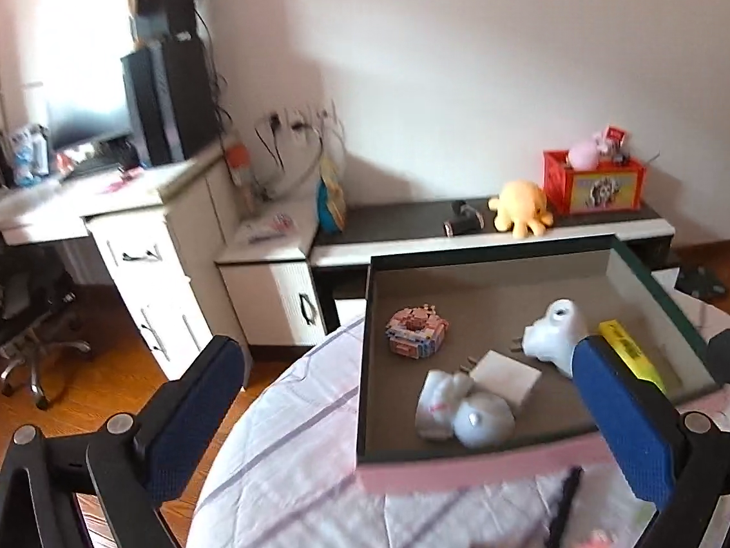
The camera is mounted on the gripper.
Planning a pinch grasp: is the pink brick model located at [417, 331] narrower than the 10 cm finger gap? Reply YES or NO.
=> YES
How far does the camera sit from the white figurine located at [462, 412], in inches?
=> Somewhere near 9.8 in.
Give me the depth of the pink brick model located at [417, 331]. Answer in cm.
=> 35.3 cm from the camera.
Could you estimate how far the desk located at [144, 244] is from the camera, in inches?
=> About 35.4 in from the camera.
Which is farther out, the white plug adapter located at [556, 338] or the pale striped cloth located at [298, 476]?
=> The white plug adapter.
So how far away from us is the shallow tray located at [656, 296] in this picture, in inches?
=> Approximately 12.8 in.
